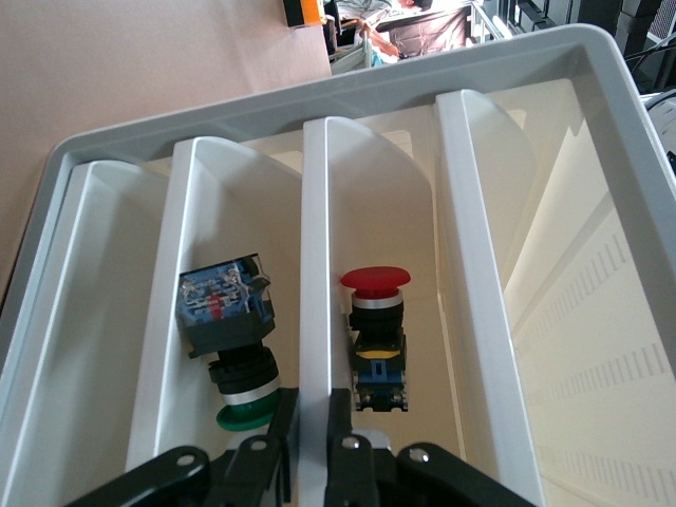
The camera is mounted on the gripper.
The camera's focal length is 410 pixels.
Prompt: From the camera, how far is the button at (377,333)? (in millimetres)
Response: The camera is 220 millimetres from the button at (377,333).

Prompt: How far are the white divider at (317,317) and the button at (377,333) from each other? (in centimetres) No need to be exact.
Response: roughly 7 centimetres

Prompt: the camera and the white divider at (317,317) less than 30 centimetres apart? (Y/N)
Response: Y

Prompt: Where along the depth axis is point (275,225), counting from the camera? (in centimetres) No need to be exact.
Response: Looks like 26 centimetres.

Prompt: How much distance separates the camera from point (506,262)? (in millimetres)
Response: It's 350 millimetres away.

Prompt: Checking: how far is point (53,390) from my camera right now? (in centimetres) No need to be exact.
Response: 19 centimetres from the camera.

